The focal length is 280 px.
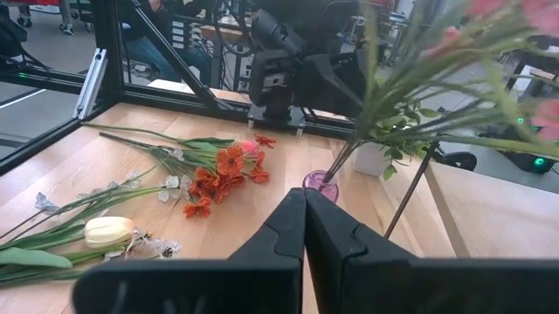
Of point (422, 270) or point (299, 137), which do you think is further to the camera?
point (299, 137)

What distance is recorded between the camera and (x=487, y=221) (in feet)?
0.66

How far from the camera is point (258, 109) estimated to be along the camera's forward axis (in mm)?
639

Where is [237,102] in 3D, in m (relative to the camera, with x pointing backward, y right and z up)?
(-0.663, -0.098, 0.124)

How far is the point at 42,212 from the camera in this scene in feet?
1.07

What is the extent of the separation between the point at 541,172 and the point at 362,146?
124.71 inches

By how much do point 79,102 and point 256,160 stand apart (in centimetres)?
35.7

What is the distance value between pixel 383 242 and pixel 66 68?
11.806ft

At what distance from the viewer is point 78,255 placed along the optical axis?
0.28 metres

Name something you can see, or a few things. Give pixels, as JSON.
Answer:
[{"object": "vase", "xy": [320, 185]}]

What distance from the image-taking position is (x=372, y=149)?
19.01 inches

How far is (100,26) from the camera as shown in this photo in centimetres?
54.1

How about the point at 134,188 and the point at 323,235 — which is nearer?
the point at 323,235

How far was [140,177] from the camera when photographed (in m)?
0.41

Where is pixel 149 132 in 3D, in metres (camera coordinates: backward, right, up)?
(-0.526, -0.240, 0.043)

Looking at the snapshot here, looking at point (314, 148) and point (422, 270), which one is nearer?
point (422, 270)

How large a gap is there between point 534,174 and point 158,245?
11.196 ft

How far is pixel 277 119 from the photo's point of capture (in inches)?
24.35
